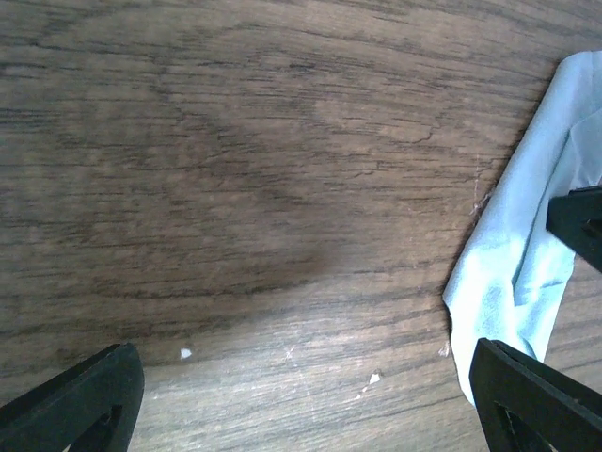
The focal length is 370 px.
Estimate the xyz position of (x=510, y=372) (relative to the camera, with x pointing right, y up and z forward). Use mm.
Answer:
(44, -30, 77)

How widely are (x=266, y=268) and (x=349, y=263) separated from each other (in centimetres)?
2.9

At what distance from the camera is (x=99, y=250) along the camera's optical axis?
0.307 ft

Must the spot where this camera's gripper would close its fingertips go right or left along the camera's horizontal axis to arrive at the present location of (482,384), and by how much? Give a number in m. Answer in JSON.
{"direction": "right", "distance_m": 0.043}

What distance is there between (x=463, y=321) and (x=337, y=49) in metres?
0.113

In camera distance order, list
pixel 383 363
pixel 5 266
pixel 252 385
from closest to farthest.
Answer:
pixel 5 266 < pixel 252 385 < pixel 383 363

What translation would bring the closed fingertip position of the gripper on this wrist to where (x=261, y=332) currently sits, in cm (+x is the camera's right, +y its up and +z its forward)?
(-1.4, 0.3, 1.9)

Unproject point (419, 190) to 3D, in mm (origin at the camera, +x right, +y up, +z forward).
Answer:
(42, 14, 133)

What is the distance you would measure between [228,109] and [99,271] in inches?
2.16

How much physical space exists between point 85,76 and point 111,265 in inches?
1.84

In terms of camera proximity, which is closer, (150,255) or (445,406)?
(150,255)

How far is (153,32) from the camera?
0.093 metres

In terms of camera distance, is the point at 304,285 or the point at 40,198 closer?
the point at 40,198

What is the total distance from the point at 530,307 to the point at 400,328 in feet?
0.232

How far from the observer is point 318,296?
0.396 feet

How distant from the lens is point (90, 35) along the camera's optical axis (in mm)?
88

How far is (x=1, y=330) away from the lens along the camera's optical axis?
8.7 cm

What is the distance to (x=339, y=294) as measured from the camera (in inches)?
4.88

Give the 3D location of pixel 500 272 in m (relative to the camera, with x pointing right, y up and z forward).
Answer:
(0.082, -0.018, 0.153)

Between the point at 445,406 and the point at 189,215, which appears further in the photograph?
the point at 445,406

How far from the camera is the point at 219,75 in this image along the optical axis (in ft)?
0.331

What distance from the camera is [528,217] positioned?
15.8 cm

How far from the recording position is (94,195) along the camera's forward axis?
92 mm

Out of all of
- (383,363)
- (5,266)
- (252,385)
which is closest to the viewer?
(5,266)

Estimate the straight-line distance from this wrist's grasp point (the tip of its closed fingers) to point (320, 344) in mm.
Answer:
29

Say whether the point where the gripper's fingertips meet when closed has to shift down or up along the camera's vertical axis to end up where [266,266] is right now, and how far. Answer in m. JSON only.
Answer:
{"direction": "up", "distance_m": 0.024}

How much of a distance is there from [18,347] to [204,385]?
1.89 inches
